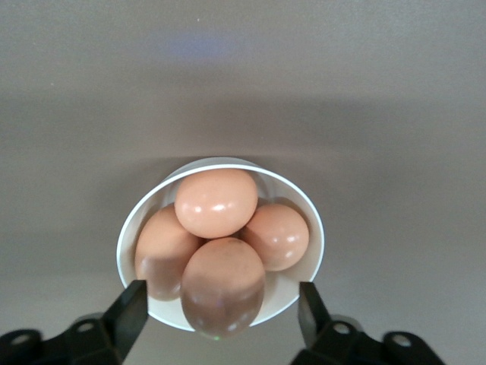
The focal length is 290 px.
**the egg, width**
4.5 centimeters

**Work out how far the round white bowl is from the camera's viewpoint.**
18.1 centimeters

**Find the distance between the egg and the camera.**
14.6 centimeters

**Calculate the distance from the round white bowl seen at x=310, y=220 to the egg seen at x=222, y=287.**
6.9 centimeters

